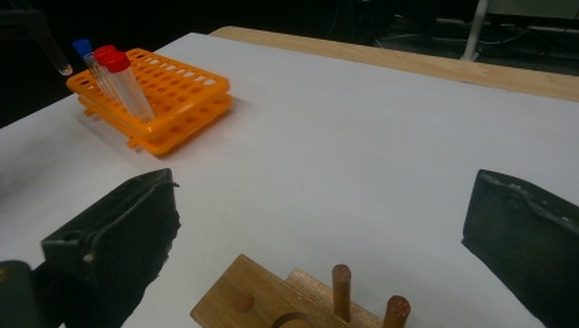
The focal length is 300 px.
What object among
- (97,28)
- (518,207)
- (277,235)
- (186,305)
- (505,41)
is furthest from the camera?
(505,41)

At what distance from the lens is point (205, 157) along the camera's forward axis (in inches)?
13.22

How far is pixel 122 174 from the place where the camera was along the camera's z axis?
0.335 meters

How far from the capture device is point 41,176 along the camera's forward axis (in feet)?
1.154

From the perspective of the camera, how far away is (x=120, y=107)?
348 mm

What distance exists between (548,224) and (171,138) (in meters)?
0.334

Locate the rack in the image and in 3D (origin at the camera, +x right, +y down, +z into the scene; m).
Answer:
(183, 88), at (-0.133, -0.095, 0.374)

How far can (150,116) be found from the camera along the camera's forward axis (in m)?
0.318

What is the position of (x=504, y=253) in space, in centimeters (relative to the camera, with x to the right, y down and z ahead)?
(5.3, 2.2, 7.3)

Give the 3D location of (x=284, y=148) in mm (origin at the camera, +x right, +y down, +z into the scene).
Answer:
(-5, -17, 328)

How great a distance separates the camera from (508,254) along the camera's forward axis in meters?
0.072

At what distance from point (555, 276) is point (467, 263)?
171 millimetres

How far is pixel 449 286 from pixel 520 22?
2.110 m

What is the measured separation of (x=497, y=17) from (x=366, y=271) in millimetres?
2134

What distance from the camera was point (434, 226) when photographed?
235 millimetres

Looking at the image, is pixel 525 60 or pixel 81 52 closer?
pixel 81 52

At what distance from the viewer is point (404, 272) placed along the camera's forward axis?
0.212 meters

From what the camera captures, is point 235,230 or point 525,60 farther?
point 525,60
